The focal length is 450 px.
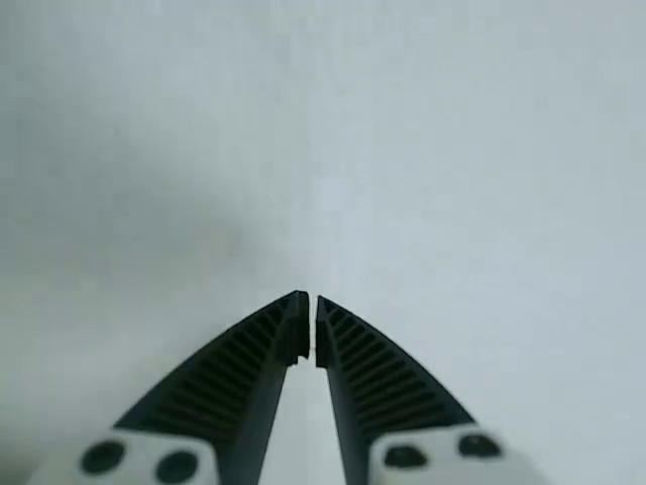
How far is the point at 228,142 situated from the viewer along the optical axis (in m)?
0.160

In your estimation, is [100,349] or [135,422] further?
[100,349]

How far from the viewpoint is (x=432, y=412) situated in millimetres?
86

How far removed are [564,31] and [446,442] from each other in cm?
16.0

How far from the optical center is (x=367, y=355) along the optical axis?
4.04 inches

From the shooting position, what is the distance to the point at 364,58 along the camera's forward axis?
162 millimetres

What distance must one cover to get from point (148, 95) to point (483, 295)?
147 millimetres

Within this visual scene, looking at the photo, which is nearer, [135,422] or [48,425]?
[135,422]

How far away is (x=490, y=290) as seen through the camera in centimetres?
18.7

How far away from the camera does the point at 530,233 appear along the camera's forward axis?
7.27 inches

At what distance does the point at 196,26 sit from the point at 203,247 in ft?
0.244

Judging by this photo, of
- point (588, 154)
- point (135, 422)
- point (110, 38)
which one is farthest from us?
point (588, 154)

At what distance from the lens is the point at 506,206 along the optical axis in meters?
0.181

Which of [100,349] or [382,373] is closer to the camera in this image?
[382,373]

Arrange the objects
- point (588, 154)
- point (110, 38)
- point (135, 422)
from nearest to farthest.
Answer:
point (135, 422) < point (110, 38) < point (588, 154)

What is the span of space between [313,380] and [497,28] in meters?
0.147

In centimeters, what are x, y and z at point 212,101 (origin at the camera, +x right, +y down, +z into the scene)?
(-4.1, -4.9, 15.7)

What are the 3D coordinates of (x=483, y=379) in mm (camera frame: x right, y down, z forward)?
(64, 58, 194)

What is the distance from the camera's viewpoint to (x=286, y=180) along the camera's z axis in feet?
0.545

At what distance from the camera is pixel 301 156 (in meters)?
0.165

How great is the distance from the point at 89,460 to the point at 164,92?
0.120m

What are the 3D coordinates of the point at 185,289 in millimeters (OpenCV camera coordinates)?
(-54, 17, 168)

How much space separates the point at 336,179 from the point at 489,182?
60 millimetres
